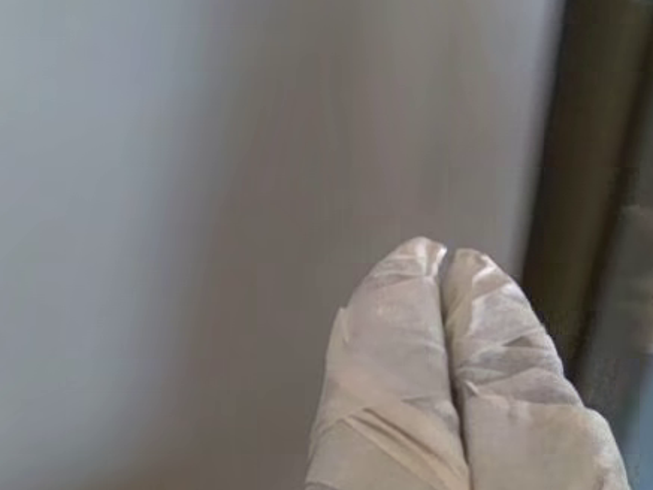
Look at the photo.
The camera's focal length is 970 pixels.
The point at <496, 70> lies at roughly 0.478m from the camera.
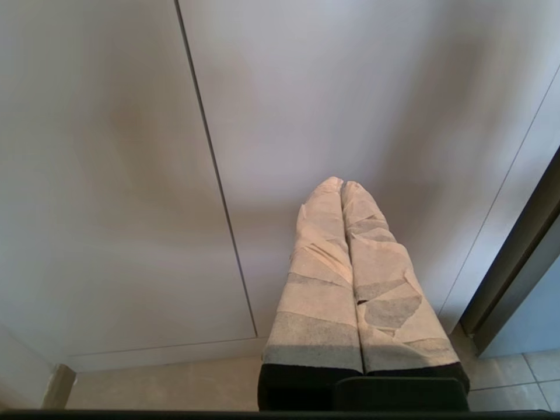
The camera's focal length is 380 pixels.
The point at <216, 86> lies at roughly 0.450m from the camera.
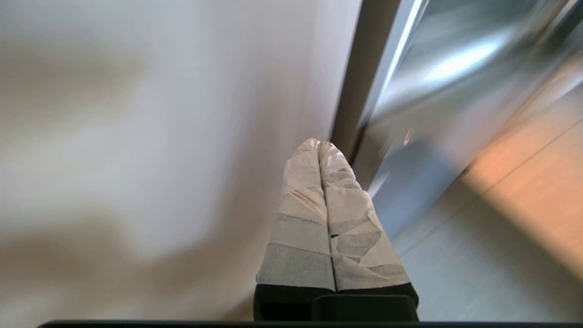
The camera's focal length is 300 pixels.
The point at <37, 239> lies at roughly 0.280m from the camera.
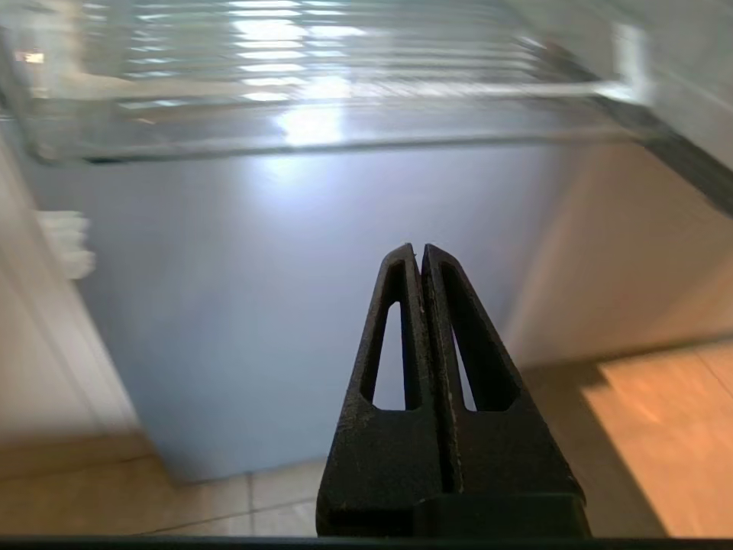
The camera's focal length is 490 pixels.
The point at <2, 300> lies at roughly 0.669m from the camera.
